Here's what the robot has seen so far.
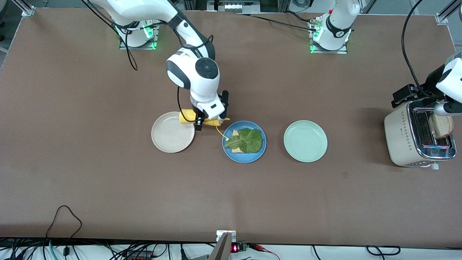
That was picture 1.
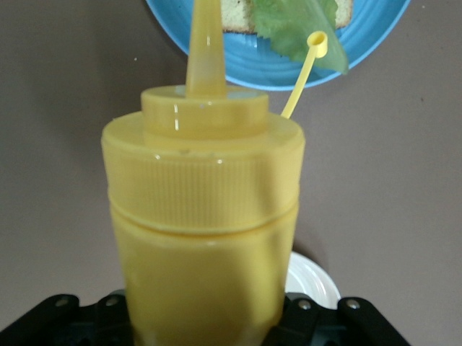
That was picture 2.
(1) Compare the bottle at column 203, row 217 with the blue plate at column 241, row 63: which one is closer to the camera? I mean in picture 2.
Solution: bottle
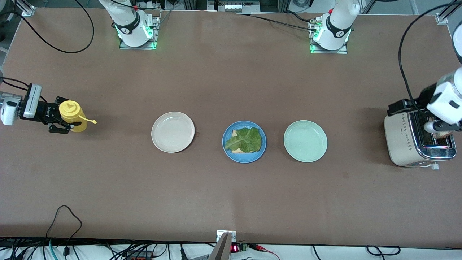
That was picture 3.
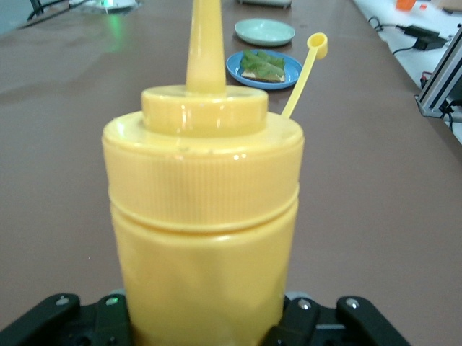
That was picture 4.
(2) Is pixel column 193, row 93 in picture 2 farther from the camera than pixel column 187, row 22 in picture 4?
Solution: no
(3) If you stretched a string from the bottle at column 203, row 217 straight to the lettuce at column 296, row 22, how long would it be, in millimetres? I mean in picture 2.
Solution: 167
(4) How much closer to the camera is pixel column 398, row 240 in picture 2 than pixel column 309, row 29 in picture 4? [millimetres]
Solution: 719
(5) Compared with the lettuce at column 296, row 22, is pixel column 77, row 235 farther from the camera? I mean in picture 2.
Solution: yes
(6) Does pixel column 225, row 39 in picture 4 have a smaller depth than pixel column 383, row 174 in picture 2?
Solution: no
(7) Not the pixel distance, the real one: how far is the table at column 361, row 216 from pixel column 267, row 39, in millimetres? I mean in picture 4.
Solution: 691
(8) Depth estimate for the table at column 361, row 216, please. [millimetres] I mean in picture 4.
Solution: 418
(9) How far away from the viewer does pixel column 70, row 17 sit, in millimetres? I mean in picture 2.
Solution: 199
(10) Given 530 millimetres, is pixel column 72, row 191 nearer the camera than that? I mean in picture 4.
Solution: yes
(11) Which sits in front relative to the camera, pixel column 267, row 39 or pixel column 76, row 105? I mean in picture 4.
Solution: pixel column 76, row 105
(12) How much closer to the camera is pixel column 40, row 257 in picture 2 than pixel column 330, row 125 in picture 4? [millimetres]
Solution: 328
